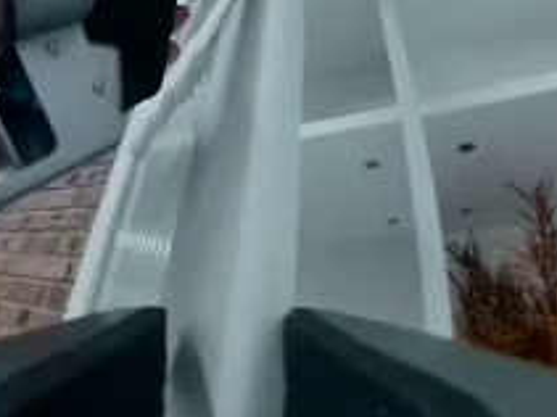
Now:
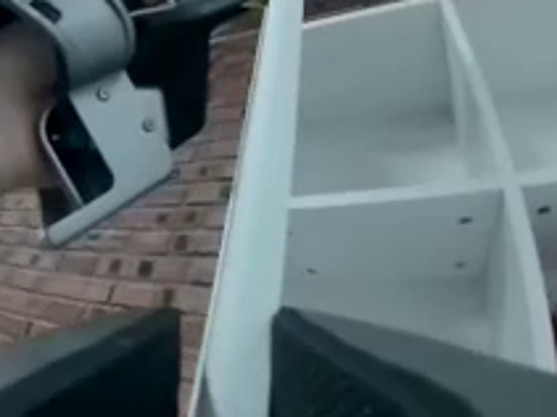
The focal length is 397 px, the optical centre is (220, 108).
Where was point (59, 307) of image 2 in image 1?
[23, 287]
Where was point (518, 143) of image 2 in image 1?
[473, 89]
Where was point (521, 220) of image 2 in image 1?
[417, 155]
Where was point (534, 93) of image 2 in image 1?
[490, 34]
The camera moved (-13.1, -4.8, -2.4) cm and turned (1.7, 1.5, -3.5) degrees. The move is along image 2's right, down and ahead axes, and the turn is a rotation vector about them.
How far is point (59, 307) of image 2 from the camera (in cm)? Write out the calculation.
Match in image 1: (23, 287)
Lens distortion: too large to triangulate
Depth ~ 81.3 cm
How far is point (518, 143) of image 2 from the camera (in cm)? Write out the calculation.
Match in image 1: (473, 89)
Lens distortion: too large to triangulate
Depth ~ 56.8 cm
